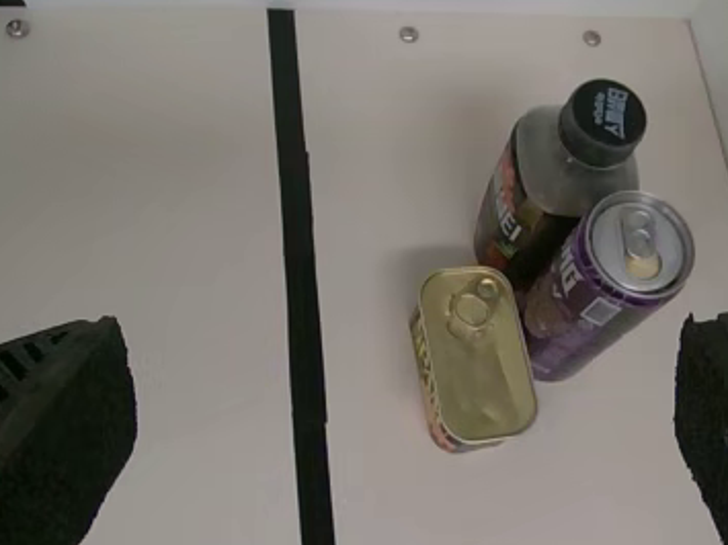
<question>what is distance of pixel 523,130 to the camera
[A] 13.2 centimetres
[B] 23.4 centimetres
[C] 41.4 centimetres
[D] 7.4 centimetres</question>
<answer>C</answer>
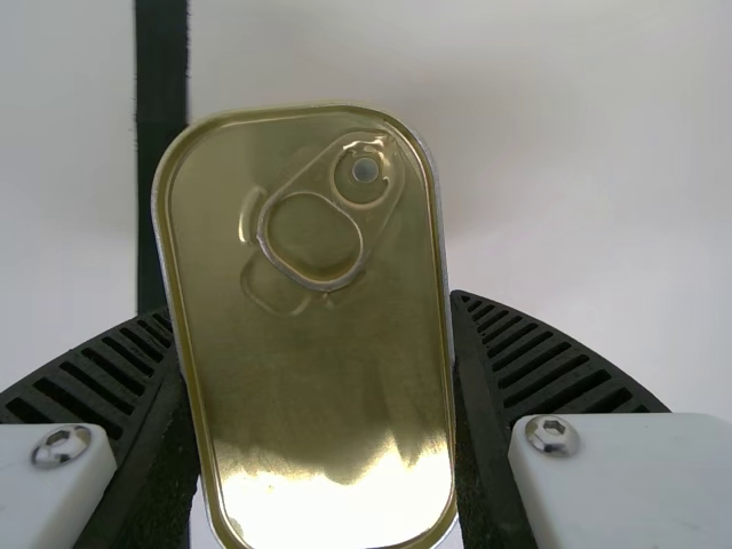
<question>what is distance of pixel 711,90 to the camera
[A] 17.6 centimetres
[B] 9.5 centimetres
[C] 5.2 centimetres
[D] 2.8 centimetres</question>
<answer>A</answer>
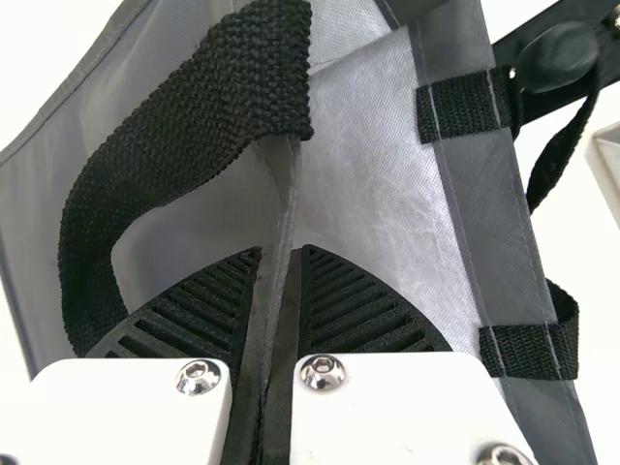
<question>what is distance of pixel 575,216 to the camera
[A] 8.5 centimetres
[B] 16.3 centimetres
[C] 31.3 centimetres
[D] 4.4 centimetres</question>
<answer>C</answer>
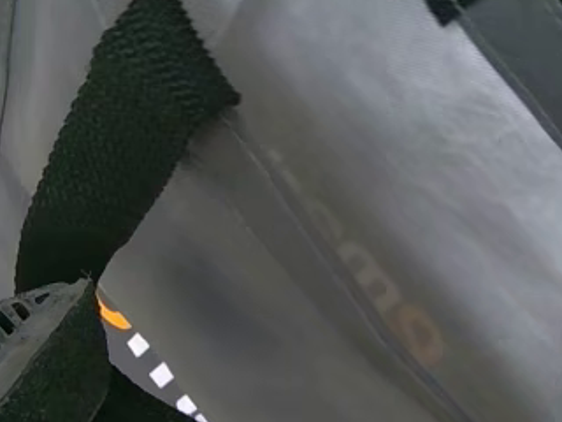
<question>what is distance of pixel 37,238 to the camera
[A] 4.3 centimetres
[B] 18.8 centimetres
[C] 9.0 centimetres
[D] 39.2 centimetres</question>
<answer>B</answer>
